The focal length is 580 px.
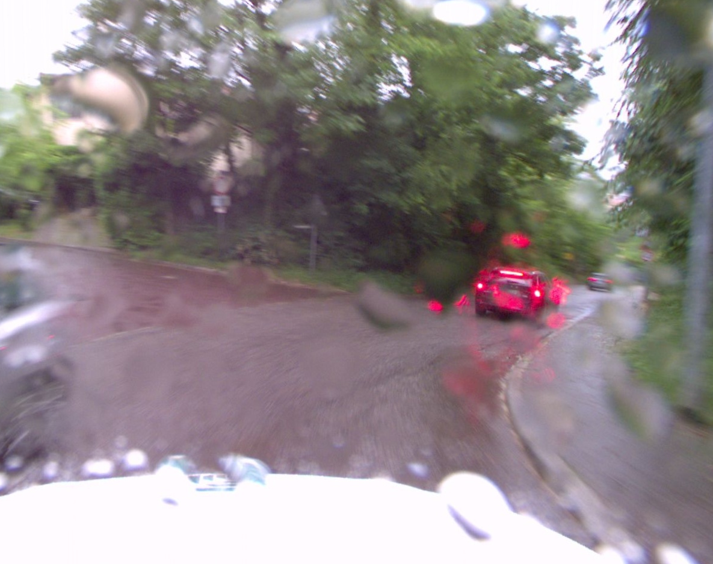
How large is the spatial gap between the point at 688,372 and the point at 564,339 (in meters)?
7.33

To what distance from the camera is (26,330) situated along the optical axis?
3.55 metres

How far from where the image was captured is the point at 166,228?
18580 millimetres

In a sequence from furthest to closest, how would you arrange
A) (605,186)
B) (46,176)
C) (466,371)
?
(46,176) > (605,186) > (466,371)

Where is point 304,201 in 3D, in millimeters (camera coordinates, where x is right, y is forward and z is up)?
(-1874, 19812, 2681)

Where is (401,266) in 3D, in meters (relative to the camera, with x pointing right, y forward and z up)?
(1.66, 26.47, 0.67)

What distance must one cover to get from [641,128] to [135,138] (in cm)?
1231

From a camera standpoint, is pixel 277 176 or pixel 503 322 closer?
pixel 503 322

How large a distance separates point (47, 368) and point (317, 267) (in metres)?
16.4

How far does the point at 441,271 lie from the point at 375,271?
26.8 ft

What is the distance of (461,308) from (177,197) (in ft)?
31.7

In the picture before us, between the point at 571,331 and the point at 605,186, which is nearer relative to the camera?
the point at 605,186

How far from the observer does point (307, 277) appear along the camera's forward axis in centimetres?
1878

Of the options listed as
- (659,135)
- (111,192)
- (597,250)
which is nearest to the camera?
(659,135)

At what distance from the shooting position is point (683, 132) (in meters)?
8.03

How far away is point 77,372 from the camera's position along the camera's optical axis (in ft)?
13.9

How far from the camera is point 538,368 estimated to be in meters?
8.73

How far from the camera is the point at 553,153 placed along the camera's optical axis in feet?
102

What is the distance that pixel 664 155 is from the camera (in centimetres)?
994

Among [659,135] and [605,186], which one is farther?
[605,186]

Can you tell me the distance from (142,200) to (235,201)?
3.07 m

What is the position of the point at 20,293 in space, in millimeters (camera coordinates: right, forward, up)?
(-2368, 3711, -93)

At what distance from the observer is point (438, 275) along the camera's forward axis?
28.0m
